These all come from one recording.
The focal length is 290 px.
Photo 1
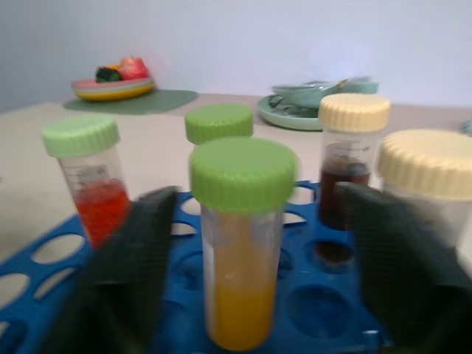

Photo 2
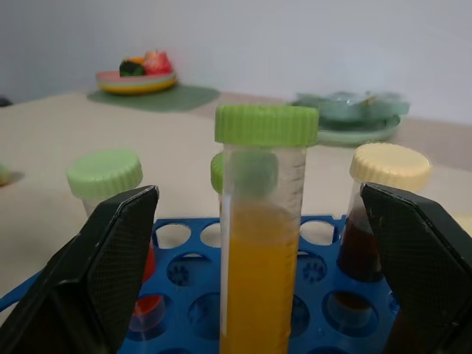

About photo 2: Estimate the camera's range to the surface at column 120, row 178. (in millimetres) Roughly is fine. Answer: 133 mm.
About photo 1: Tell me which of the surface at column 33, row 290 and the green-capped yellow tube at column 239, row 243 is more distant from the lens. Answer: The surface at column 33, row 290.
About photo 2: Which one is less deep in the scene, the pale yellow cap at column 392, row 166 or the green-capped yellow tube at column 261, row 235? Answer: The green-capped yellow tube.
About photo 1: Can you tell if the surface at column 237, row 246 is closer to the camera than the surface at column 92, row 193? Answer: Yes.
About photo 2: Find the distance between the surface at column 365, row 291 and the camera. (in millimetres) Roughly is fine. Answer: 160 mm.
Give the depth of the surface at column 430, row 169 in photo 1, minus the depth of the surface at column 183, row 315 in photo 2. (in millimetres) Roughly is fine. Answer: -58 mm.
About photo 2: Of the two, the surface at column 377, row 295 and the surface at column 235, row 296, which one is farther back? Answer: The surface at column 377, row 295.
